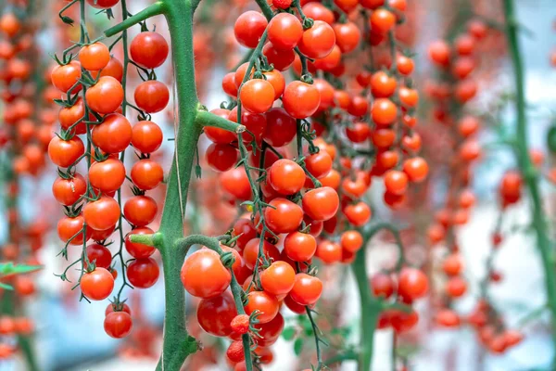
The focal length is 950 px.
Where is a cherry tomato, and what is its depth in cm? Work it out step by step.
Pixel: (97, 284)
Opposite edges: (82, 291), (113, 277)
Span in the image = √((113 − 82)² + (291 − 277)²) = 34 px
Physical span ≈ 2.4 cm
Depth = focal length × physical span ÷ span in the image = 950 × 2.4 ÷ 34 = 67.1 cm
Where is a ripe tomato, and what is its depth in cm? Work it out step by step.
Pixel: (203, 271)
Opposite edges: (189, 256), (221, 293)
Span in the image = √((221 − 189)² + (293 − 256)²) = 49 px
Physical span ≈ 3.3 cm
Depth = focal length × physical span ÷ span in the image = 950 × 3.3 ÷ 49 = 64.0 cm
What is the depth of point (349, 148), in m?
0.889
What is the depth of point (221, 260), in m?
0.633
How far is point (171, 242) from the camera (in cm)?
68.6
